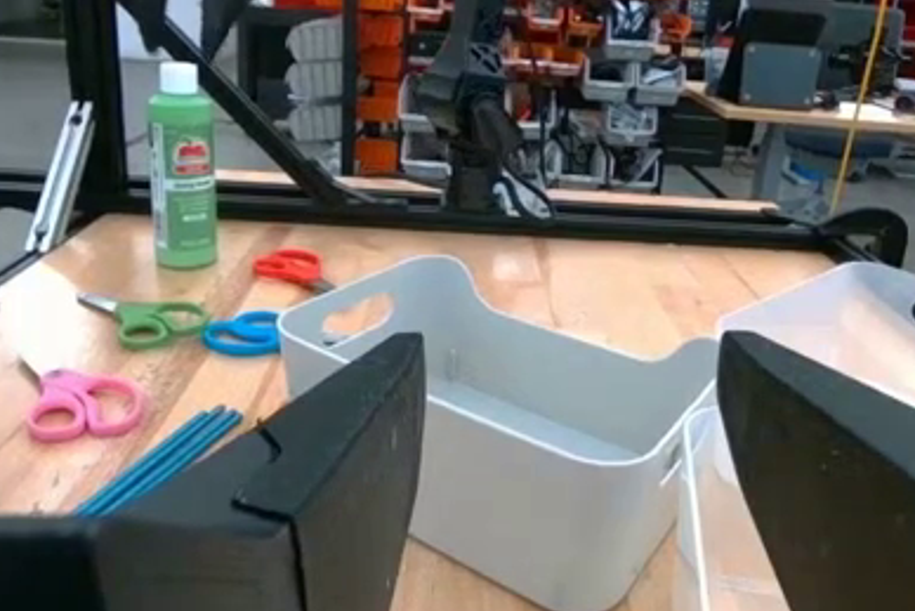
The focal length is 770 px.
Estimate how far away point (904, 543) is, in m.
0.07
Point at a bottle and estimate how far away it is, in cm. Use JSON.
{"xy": [180, 112], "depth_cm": 58.7}
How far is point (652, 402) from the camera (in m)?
0.41
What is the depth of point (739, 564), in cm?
33.7
